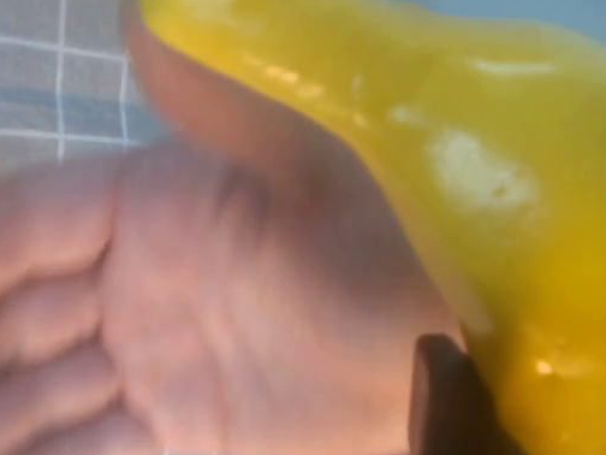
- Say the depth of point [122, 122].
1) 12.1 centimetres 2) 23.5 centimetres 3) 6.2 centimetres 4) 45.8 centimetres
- 4
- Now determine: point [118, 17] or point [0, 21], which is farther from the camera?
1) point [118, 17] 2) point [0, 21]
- 1
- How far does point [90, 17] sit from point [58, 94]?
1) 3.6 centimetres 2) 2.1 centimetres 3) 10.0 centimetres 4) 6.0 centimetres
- 4
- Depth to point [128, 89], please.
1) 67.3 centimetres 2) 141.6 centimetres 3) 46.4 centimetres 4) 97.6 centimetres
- 3
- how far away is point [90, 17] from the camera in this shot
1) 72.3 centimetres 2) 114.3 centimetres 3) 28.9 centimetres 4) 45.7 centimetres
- 4
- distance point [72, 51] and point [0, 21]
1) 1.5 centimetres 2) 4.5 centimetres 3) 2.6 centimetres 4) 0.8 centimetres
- 2
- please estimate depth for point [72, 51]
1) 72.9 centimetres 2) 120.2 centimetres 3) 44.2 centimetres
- 3
